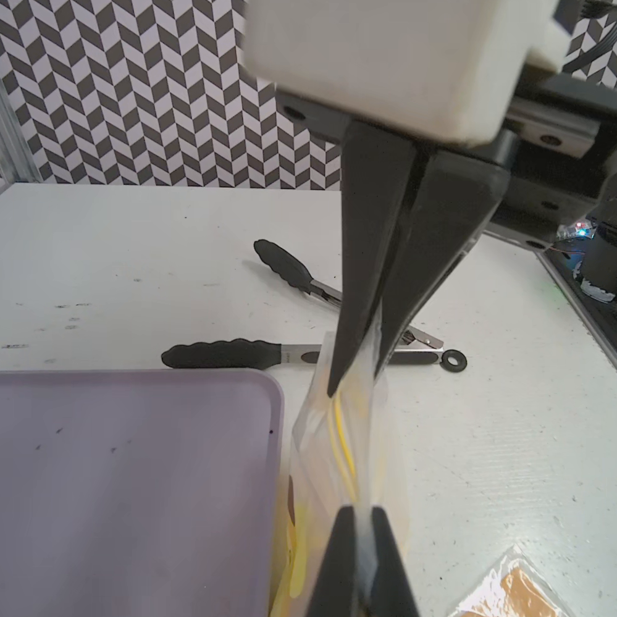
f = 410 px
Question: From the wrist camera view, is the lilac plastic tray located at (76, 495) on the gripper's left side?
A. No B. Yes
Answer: B

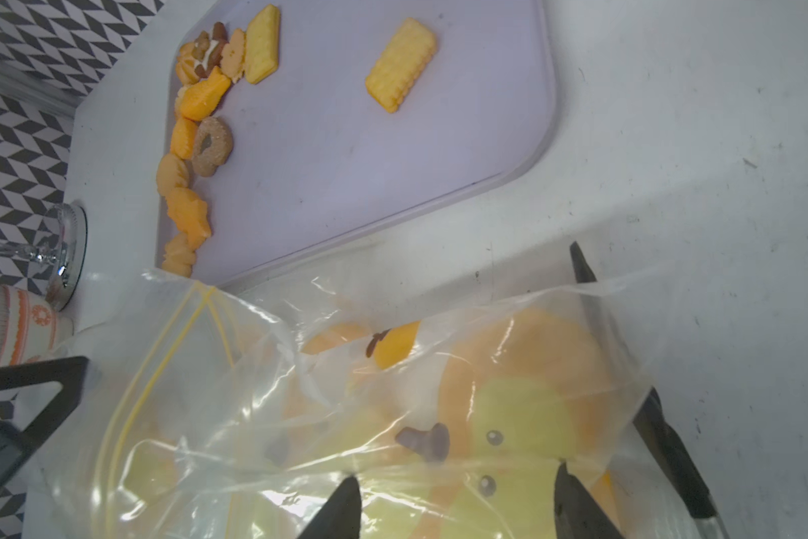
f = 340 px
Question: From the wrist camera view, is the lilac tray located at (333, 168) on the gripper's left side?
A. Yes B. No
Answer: A

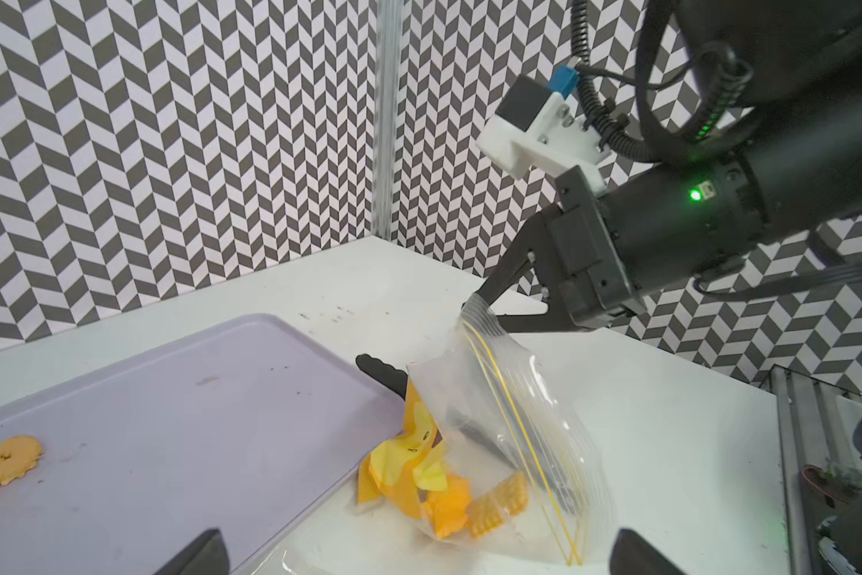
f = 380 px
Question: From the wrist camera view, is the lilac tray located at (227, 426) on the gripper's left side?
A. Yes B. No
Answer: A

